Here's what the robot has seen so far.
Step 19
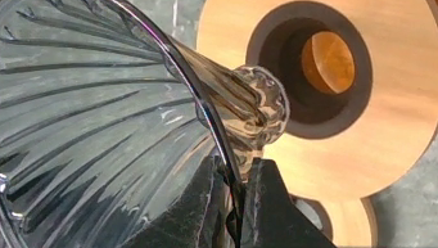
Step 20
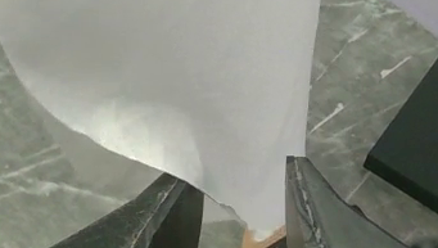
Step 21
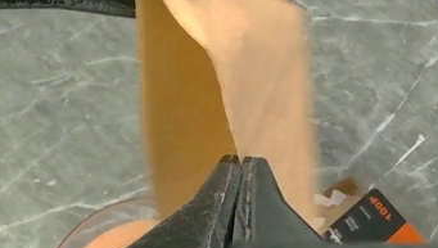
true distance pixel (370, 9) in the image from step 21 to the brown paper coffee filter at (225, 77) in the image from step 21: 22 in
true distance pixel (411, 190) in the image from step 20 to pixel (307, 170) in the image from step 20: 17 in
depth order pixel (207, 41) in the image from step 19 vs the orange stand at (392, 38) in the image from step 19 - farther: Pixel (207, 41) in the image from step 19
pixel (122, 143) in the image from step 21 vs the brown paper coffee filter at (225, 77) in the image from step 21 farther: Pixel (122, 143) in the image from step 21
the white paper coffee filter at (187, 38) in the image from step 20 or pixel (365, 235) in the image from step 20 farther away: The white paper coffee filter at (187, 38) in the image from step 20
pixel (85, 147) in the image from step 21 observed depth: 21 in
